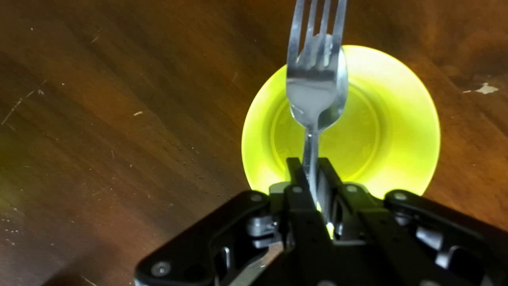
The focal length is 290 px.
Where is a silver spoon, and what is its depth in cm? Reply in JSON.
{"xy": [337, 109], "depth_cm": 16.7}
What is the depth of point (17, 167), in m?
0.240
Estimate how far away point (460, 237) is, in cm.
9.9
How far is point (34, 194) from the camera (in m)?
0.245
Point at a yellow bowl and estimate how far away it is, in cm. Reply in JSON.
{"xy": [416, 123], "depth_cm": 18.8}
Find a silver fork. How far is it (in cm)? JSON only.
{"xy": [312, 89], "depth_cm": 16.2}
